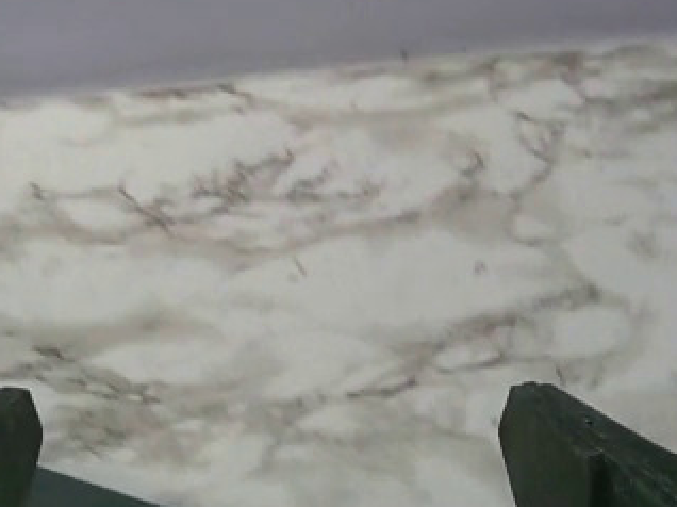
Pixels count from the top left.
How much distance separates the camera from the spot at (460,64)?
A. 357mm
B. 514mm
B

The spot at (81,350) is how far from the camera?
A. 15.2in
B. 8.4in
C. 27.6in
A

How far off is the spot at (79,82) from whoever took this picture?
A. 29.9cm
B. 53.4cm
B

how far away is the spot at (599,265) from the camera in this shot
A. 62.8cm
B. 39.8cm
B

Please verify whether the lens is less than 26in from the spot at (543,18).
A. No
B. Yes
B

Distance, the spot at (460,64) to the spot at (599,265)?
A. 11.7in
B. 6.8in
B

